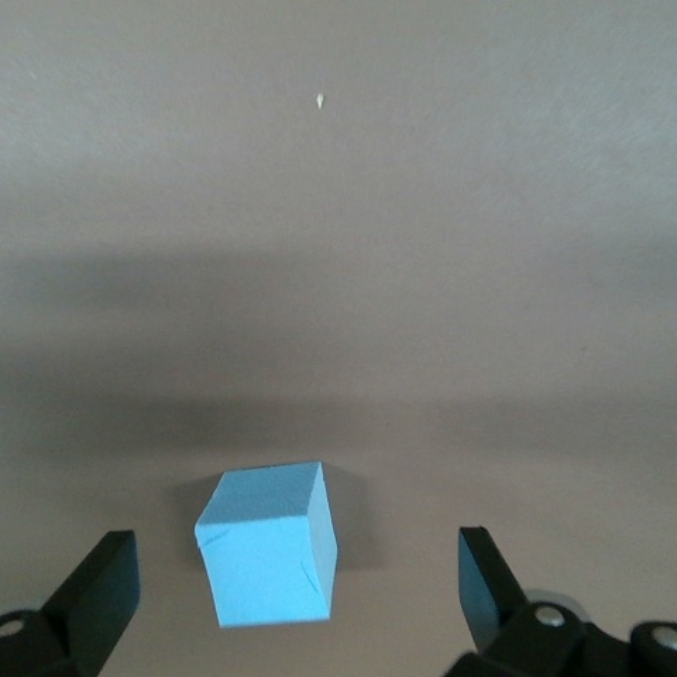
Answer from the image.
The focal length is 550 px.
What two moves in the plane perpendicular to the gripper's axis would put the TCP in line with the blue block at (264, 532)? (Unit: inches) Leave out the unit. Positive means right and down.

(-0.9, 1.8)

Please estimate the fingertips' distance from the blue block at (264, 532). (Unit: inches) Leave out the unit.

4.5

